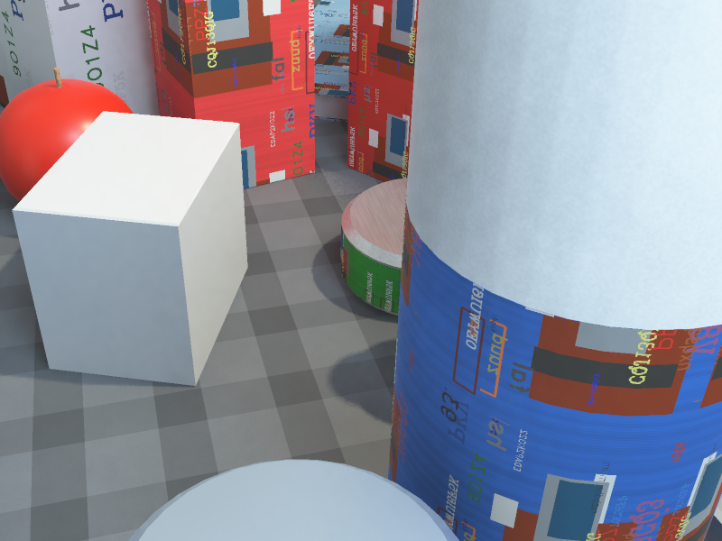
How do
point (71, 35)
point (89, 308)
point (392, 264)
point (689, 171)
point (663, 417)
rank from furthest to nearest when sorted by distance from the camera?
point (71, 35) → point (392, 264) → point (89, 308) → point (663, 417) → point (689, 171)

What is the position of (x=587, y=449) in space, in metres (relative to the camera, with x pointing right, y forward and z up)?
(0.047, 0.180, -0.037)

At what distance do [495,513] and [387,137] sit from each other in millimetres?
333

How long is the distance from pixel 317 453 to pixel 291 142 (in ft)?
0.735

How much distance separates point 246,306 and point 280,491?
23.9cm

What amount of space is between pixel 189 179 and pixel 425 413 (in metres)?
0.186

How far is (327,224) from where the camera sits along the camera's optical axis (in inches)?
18.97

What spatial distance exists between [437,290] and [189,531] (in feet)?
0.231

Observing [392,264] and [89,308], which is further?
[392,264]

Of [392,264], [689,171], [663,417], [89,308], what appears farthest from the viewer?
[392,264]

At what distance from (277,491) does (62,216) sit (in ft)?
0.611

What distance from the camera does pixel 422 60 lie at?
0.169 meters

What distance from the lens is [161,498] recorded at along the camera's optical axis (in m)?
0.322

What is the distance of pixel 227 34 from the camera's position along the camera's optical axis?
1.496ft

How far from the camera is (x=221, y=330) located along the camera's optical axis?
40.4 centimetres

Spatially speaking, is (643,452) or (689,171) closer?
(689,171)

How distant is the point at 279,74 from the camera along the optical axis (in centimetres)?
48.3

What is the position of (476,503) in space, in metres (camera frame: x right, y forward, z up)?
(0.027, 0.202, -0.054)

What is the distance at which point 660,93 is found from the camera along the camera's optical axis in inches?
5.35

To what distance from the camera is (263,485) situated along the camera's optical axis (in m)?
0.187

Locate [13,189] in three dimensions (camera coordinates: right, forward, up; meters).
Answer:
(-0.178, 0.449, 0.041)

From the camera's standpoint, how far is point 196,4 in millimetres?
439
